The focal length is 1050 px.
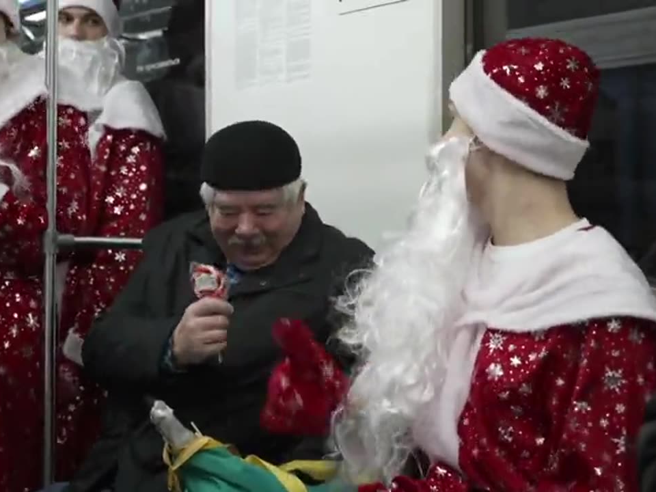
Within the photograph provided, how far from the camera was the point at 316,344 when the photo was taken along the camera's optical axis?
1.65 metres

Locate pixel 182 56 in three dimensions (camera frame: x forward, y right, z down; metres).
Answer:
(2.92, -0.40, -0.52)

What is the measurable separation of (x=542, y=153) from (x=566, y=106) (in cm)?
8

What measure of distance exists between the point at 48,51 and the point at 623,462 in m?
1.63

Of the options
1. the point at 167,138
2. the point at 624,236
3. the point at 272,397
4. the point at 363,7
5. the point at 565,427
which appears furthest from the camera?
the point at 167,138

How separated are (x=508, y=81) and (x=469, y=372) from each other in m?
0.42

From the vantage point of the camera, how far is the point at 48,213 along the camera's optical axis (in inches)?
91.5

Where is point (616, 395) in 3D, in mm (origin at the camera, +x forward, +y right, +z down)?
(1358, 373, 193)

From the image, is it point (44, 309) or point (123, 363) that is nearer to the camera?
point (123, 363)

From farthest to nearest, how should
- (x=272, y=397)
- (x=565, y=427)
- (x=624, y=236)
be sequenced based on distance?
1. (x=624, y=236)
2. (x=272, y=397)
3. (x=565, y=427)

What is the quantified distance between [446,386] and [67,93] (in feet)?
4.58

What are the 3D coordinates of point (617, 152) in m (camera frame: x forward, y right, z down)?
(2.01, 0.55, -0.18)

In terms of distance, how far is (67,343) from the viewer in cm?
254

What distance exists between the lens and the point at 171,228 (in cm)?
212

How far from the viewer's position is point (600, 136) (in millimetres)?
2027

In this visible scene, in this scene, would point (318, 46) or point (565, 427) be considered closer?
point (565, 427)

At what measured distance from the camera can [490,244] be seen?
1579 mm

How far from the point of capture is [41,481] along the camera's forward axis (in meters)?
2.38

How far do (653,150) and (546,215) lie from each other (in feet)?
1.81

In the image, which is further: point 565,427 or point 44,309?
point 44,309

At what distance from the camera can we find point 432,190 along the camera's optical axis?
164 centimetres

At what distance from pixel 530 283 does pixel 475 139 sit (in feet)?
0.77

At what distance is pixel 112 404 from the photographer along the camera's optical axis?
210 cm
